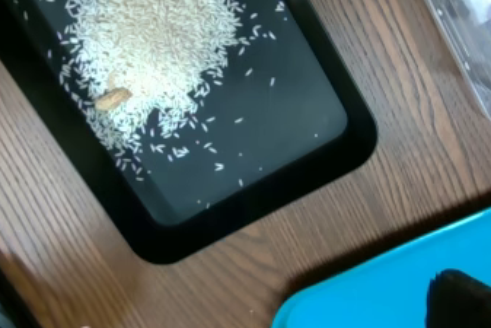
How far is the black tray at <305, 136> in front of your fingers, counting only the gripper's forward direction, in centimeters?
Approximately 23.6 centimeters.
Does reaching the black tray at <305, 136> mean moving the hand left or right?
I'd say right.
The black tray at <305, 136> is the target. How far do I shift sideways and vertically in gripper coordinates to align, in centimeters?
It's 7.3 centimeters to the right and 9.0 centimeters down.
